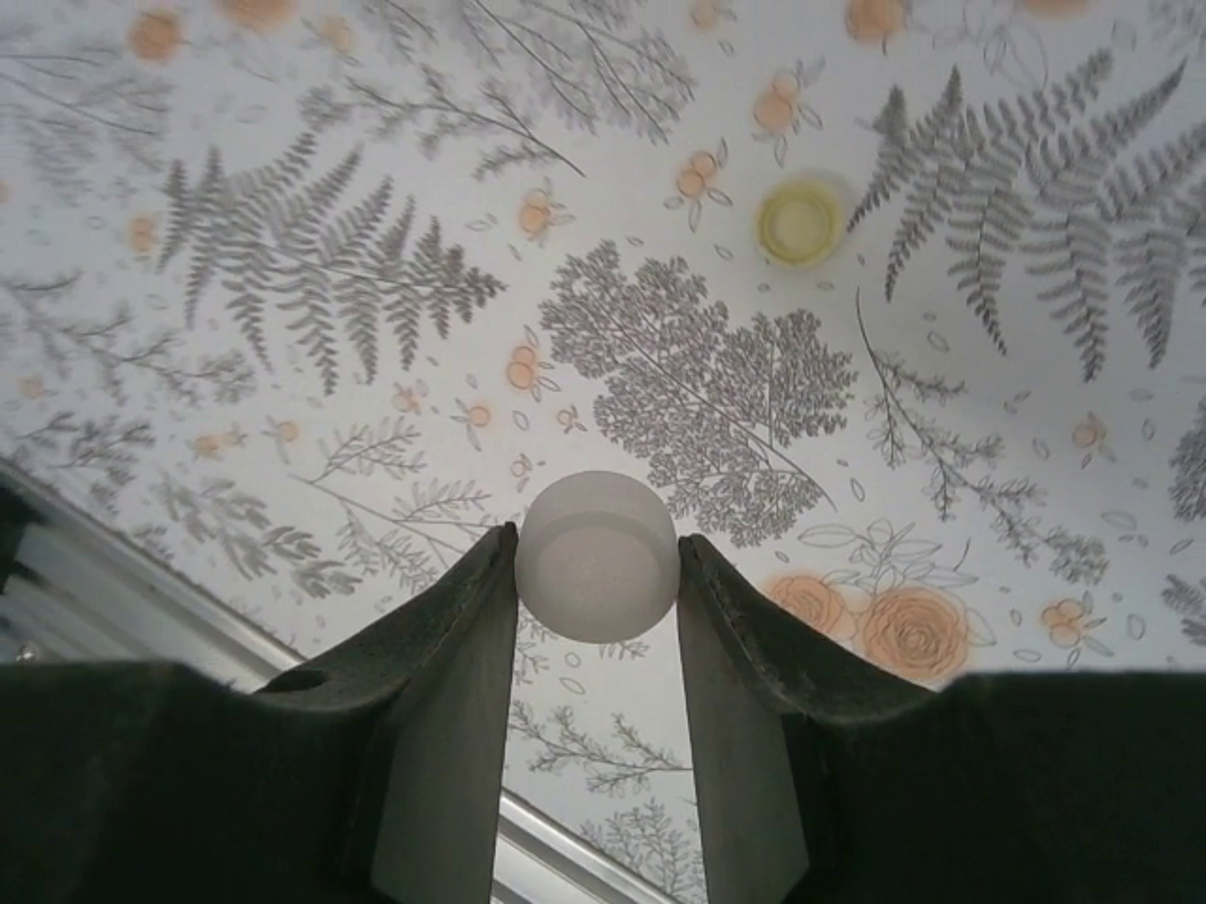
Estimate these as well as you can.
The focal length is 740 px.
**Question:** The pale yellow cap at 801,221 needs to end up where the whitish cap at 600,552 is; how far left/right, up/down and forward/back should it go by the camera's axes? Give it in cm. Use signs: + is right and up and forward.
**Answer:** (-7.1, -10.0, -12.8)

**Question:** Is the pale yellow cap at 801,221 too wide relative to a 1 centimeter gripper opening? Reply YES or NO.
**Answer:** YES

